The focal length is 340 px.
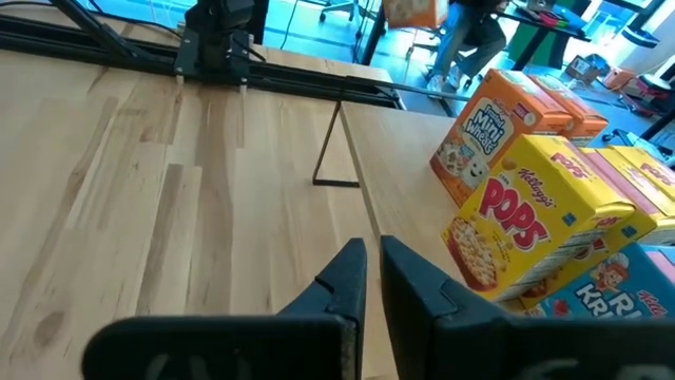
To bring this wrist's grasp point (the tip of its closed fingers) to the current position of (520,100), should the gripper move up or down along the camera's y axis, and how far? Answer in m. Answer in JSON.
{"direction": "up", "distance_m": 0.093}

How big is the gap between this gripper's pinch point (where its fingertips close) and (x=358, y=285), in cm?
3.9

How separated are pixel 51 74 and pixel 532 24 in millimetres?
2908

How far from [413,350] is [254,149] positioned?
50.5cm

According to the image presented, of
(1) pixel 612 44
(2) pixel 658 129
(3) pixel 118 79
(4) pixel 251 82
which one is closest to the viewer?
(3) pixel 118 79

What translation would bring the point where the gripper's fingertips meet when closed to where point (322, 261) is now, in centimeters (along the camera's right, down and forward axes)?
(-3.7, 7.1, 32.7)

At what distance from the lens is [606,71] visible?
14.540 ft

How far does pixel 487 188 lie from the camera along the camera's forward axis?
0.262m

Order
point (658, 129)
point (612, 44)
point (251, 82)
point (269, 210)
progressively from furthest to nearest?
point (612, 44), point (658, 129), point (251, 82), point (269, 210)

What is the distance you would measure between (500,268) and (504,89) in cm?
15.4

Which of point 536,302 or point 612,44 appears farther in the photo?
point 612,44

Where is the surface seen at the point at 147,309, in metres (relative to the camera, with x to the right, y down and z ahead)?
(-0.195, 0.118, 0.336)

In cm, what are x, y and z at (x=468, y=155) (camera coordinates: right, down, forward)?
(12.4, -3.5, 33.5)

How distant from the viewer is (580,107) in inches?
11.68

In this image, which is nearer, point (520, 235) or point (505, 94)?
point (520, 235)

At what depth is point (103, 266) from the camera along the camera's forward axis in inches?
13.85

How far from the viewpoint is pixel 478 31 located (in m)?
2.889

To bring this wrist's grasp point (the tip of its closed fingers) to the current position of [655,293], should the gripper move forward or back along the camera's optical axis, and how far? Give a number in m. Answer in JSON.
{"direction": "forward", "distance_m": 0.059}

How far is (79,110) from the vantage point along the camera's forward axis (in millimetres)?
489

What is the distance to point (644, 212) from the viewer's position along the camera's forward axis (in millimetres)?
205

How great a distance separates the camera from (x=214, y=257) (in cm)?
39.6

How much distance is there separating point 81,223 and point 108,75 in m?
0.308

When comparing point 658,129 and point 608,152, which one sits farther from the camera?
point 658,129

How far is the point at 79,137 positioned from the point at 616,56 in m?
5.833

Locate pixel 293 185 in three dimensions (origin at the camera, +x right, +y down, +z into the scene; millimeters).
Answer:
(-74, -8, 512)

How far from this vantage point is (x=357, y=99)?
2.358 feet

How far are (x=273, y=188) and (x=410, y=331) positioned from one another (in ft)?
1.447
